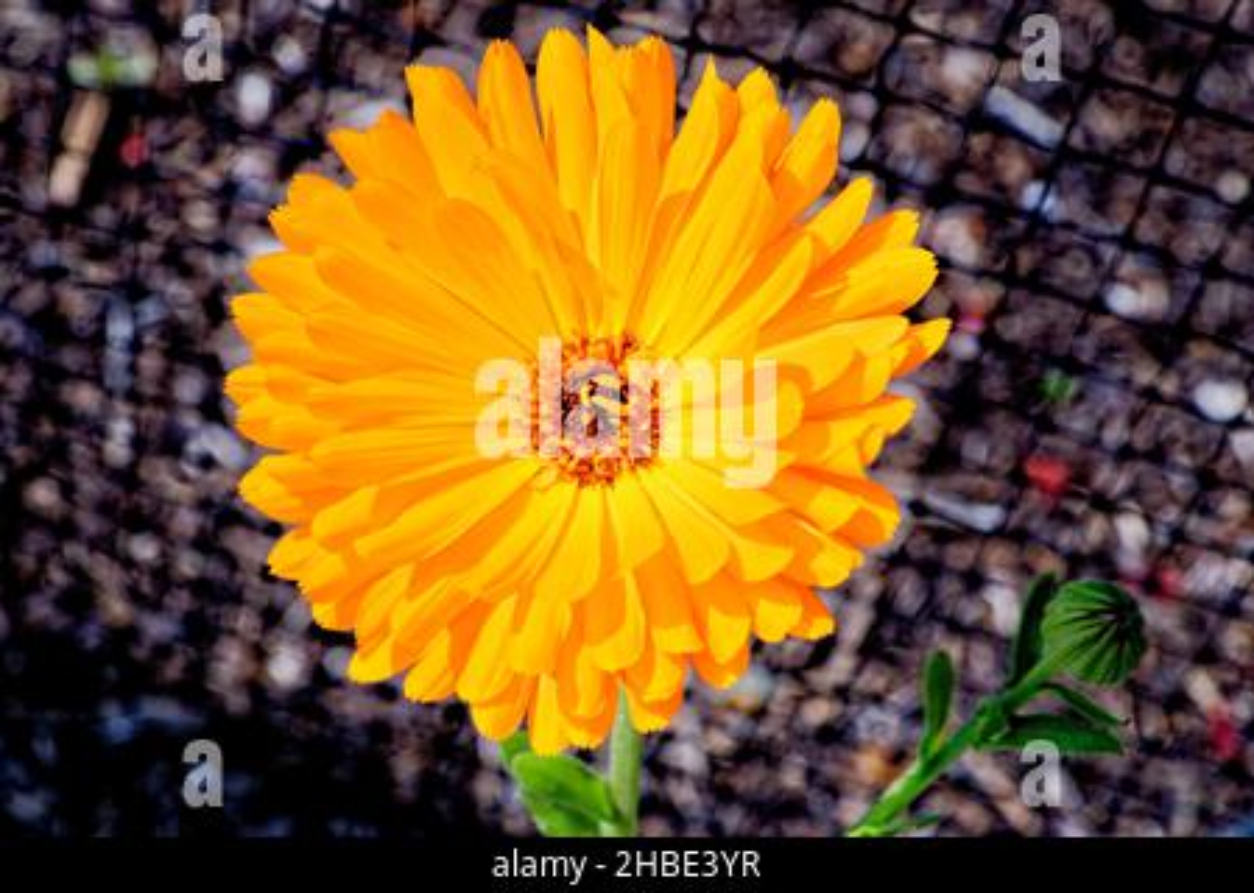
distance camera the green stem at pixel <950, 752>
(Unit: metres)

around 0.230 metres

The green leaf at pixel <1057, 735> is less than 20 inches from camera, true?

yes

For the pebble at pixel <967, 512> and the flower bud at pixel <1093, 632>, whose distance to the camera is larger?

the pebble

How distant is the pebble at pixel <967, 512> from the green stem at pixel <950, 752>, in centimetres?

around 6.1 centimetres

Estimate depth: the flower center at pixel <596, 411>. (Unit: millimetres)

around 227 millimetres

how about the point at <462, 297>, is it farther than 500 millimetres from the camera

no

